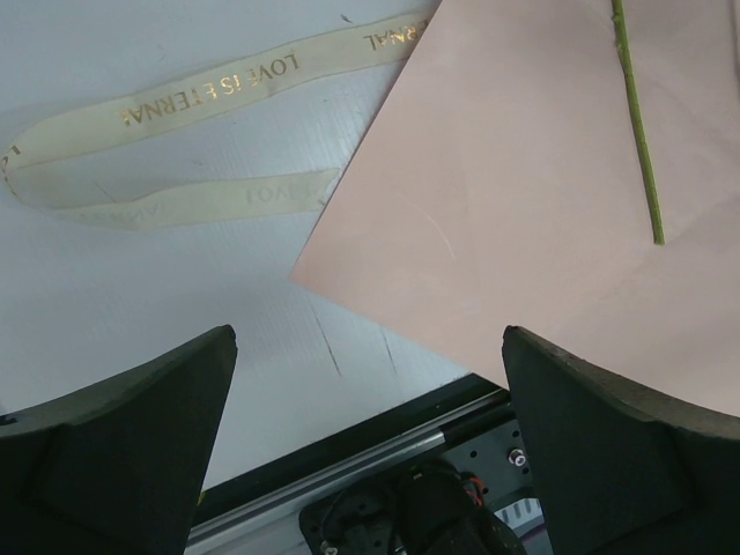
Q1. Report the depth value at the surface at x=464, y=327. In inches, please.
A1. 13.8 inches

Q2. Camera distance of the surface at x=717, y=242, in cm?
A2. 39.3 centimeters

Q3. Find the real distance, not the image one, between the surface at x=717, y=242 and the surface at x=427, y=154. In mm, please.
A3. 282 millimeters

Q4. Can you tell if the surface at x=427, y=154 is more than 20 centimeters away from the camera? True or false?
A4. true

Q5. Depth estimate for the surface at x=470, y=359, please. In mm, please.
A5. 357 millimeters

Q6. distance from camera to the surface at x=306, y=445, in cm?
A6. 34.1 centimeters

